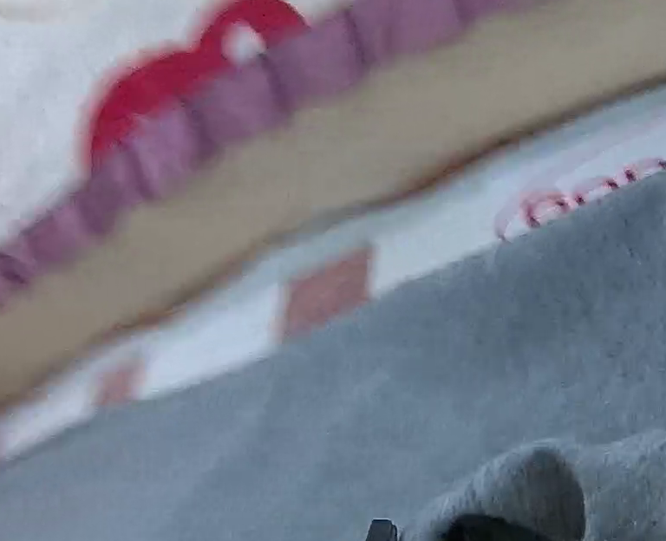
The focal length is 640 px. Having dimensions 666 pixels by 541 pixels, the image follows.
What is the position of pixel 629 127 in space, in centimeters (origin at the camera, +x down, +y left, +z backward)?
(-8.6, -16.2, -32.8)

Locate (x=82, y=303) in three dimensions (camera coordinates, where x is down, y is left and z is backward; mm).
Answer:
(21, 215, -522)

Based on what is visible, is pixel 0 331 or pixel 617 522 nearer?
pixel 617 522

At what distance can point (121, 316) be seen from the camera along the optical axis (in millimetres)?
528

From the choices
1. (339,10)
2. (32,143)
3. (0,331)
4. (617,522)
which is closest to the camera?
(617,522)

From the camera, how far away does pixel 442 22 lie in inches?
13.36

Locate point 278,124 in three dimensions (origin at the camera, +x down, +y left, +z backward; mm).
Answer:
(-92, 35, -395)

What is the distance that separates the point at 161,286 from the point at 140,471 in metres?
0.166

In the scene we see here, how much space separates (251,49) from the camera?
0.365 metres

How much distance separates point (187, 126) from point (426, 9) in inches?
6.47

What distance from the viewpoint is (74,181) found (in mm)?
435

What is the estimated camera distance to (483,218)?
0.349 metres

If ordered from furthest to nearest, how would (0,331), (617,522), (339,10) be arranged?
(0,331), (339,10), (617,522)

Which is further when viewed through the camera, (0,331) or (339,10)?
(0,331)

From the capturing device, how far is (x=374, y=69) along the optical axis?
0.365 meters

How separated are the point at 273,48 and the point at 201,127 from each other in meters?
0.072

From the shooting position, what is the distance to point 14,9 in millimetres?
355

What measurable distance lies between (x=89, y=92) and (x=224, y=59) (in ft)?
0.314

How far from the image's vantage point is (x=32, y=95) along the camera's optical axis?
39.4 centimetres

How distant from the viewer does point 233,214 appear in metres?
0.447

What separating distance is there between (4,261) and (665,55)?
1.656 feet

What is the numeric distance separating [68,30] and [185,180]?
0.436 ft

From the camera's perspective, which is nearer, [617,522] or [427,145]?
[617,522]
